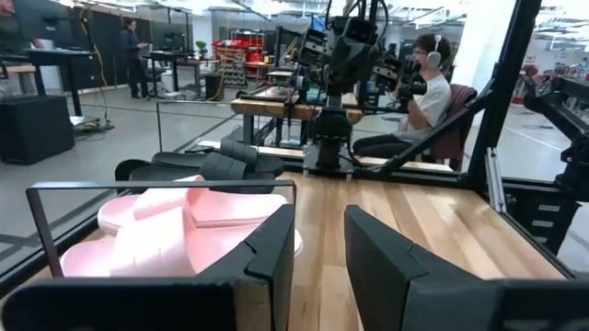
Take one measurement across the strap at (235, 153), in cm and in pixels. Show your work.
Real size ≈ 7.5 cm
Endpoints: (219, 147), (256, 161)
Size in the image = √((256 − 219)² + (161 − 147)²) = 40 px
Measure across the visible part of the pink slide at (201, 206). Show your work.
Real size ≈ 24.9 cm
Endpoints: (98, 215), (285, 199)
Size in the image = √((285 − 98)² + (215 − 199)²) = 188 px
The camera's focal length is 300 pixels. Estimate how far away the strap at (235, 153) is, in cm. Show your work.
Depth = focal length × real size / size in the image = 300 × 7.5 / 40 = 56.2 cm
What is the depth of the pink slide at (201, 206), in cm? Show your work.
Depth = focal length × real size / size in the image = 300 × 24.9 / 188 = 39.7 cm
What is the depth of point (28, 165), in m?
2.816
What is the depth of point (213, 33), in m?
5.223
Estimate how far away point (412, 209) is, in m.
0.619
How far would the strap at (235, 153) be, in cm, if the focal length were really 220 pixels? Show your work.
Depth = focal length × real size / size in the image = 220 × 7.5 / 40 = 41.2 cm
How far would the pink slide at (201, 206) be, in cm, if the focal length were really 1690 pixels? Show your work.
Depth = focal length × real size / size in the image = 1690 × 24.9 / 188 = 223.8 cm
